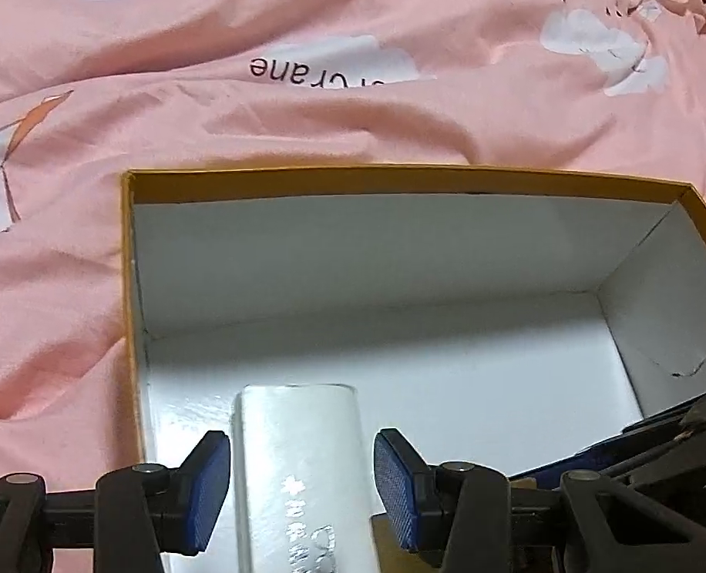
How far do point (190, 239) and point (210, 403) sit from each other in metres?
0.088

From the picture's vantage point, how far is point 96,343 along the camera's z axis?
0.259 meters

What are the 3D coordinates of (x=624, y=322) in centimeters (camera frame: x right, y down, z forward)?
(18.0, 2.2, 35.1)

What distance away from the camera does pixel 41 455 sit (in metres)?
0.205

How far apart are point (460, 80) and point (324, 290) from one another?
0.243m

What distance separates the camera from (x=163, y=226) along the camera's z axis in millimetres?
217

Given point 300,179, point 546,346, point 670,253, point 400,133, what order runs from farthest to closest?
point 400,133 > point 546,346 > point 670,253 > point 300,179

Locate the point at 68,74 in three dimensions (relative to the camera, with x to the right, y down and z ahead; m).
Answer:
(-0.198, -0.153, 0.352)

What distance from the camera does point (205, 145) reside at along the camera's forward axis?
13.96 inches

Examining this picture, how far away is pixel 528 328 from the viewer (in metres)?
0.348

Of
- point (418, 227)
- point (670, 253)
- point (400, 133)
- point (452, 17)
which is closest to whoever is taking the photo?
point (418, 227)

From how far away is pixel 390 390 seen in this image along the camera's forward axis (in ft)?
0.990

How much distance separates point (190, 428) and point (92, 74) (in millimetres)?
267

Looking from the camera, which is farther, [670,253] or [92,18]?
[92,18]

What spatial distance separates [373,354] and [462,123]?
19.0cm

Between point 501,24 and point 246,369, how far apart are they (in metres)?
0.437

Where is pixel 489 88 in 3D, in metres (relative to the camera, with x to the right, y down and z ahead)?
(0.111, -0.158, 0.434)

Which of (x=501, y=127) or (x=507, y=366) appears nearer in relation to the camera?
(x=507, y=366)

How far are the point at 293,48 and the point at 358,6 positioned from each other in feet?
0.273

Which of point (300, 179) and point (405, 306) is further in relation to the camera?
point (405, 306)

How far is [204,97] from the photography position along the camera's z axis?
1.233ft

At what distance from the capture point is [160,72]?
0.395 metres

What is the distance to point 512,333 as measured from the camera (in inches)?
13.45
